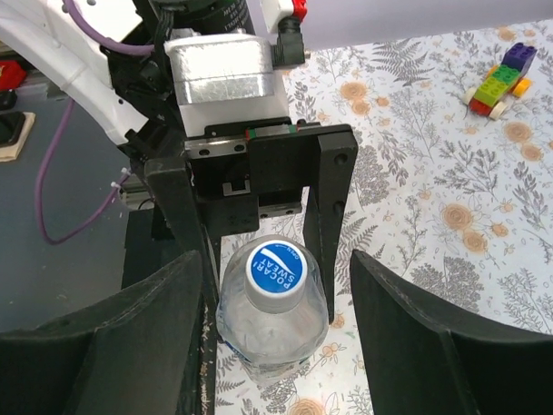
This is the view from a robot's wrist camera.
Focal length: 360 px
<question>Give me the depth of the spot at pixel (463,125). Answer in millimeters. Answer in a sentence.</question>
<answer>Measured from the camera, the spot at pixel (463,125) is 560 mm away.</answer>
<question>What is the depth value of the spot at pixel (510,184)? Answer in millimeters. Answer in a sentence.</question>
<answer>The estimated depth of the spot at pixel (510,184) from the camera is 502 mm.</answer>
<question>what depth is the spot at pixel (514,209) at
Answer in millimeters. Answer in a sentence.</question>
<answer>From the viewpoint of this photo, the spot at pixel (514,209) is 485 mm away.</answer>
<question>Camera-to-spot at pixel (104,246) range? Answer in millimeters. Answer in a sentence.</question>
<answer>The distance between the lens and the spot at pixel (104,246) is 545 mm.</answer>
<question>From where this photo was taken, how far away is the spot at pixel (400,199)? Answer in millimeters. Answer in a sentence.</question>
<answer>The estimated depth of the spot at pixel (400,199) from the camera is 515 mm.</answer>
<question>Range to the spot at pixel (243,59)? Answer in millimeters. Answer in a sentence.</question>
<answer>Looking through the camera, the spot at pixel (243,59) is about 145 mm away.</answer>
<question>How far away from the viewer does the spot at pixel (501,260) sit? Answer in millimeters. Answer in a sentence.</question>
<answer>The camera depth at the spot at pixel (501,260) is 455 mm.</answer>
<question>How far apart are the spot at pixel (463,125) and the spot at pixel (104,246) in real space, point to point? Answer in millimeters. Answer in a sentence.</question>
<answer>The segment joining the spot at pixel (463,125) and the spot at pixel (104,246) has a length of 590 mm.</answer>
